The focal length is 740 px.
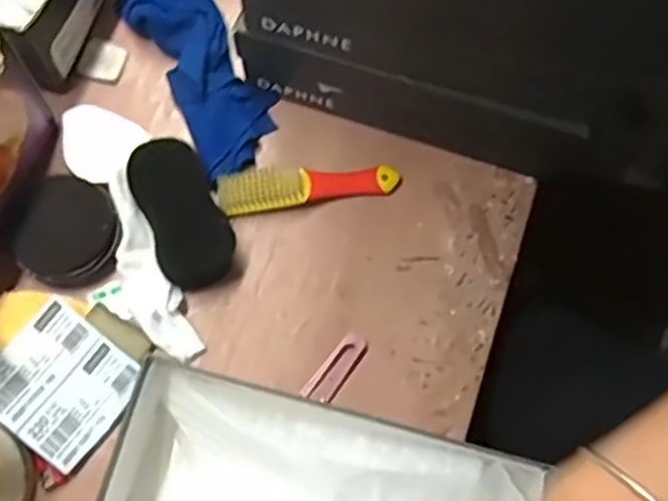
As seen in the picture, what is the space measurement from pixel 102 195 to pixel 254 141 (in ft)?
0.463

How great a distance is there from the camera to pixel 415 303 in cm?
63.2

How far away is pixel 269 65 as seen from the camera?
64.1 cm

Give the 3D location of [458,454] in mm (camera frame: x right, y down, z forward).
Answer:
(85, 140, 513)

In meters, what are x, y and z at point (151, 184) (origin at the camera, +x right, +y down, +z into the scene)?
(-0.156, -0.056, 0.625)

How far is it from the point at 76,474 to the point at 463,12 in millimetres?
452

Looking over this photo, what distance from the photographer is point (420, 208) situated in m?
0.661

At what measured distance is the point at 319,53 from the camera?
0.596 metres

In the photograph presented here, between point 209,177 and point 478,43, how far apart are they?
0.257 m

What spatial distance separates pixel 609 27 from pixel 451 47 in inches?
4.19

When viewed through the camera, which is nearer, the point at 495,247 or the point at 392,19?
the point at 392,19

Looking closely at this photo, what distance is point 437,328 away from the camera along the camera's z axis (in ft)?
2.048

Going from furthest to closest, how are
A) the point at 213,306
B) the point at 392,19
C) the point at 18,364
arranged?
the point at 213,306 > the point at 18,364 > the point at 392,19

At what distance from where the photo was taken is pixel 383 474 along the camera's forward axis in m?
0.510

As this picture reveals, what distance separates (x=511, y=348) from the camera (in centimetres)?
67.8

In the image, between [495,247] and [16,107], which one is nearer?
[16,107]

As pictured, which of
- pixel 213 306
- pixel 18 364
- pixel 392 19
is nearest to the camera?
pixel 392 19

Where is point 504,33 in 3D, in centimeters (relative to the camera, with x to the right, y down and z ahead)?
(11.4, -14.5, 50.2)

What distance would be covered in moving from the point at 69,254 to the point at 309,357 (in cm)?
21.9

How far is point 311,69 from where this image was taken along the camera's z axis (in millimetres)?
621

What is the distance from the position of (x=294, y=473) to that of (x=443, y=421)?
14.1 cm

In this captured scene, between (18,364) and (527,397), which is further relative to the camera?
(527,397)

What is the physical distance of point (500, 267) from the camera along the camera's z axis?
64.5 cm
